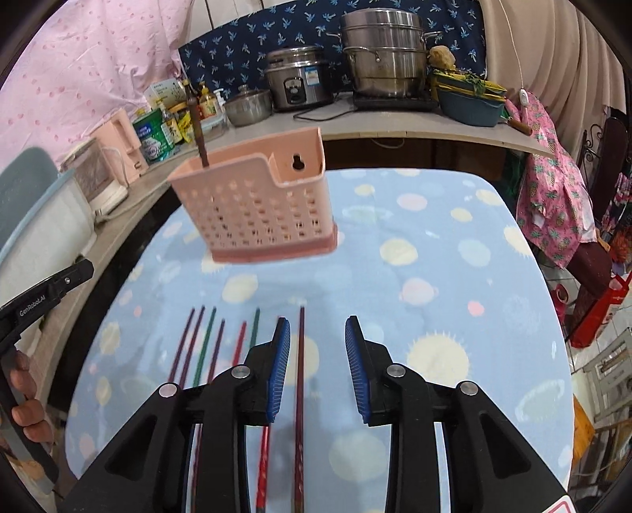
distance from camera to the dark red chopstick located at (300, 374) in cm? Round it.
Roughly 21 cm.
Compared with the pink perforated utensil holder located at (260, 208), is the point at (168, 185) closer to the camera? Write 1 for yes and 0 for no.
0
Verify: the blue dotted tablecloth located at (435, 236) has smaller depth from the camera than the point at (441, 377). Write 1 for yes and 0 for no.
0
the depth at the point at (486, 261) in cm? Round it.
It's roughly 25 cm from the lens.
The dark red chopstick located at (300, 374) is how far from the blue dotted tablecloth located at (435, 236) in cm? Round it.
The distance is about 24 cm.
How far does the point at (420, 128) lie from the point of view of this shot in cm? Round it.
It's roughly 52 cm from the lens.
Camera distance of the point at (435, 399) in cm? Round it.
Depth: 7 cm.
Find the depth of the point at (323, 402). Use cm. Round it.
Approximately 19 cm.
